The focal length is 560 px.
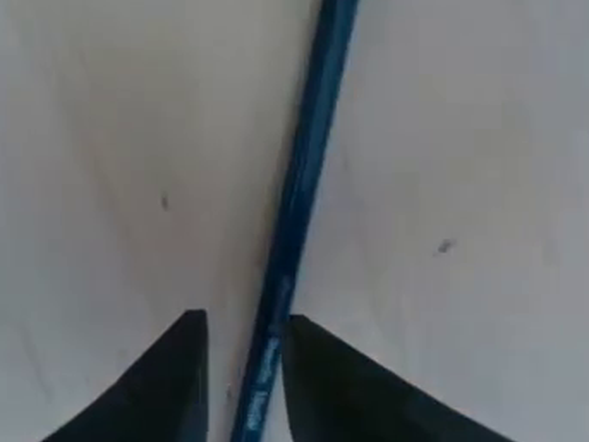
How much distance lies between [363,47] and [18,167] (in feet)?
0.240

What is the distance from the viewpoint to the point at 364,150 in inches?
4.81

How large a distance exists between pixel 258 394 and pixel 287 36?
0.248 ft

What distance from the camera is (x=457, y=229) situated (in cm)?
13.1

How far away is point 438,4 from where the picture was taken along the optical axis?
121 mm

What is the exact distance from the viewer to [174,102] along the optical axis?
109mm

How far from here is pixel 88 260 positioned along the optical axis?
109mm

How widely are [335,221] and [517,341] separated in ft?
0.180

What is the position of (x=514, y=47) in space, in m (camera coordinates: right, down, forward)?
(0.045, -0.036, 0.128)

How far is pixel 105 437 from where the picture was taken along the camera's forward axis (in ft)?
0.187

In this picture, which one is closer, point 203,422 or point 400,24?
point 203,422

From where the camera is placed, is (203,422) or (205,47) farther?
(205,47)

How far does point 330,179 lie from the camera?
4.77 inches

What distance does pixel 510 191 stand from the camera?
0.437 ft

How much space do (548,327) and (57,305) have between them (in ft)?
0.372

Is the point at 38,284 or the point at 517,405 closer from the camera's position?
the point at 38,284

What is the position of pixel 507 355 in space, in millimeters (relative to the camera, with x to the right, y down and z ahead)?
(49, 32, 141)

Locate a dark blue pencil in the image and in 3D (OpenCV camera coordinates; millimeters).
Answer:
(294, 210), at (0, -2, 118)
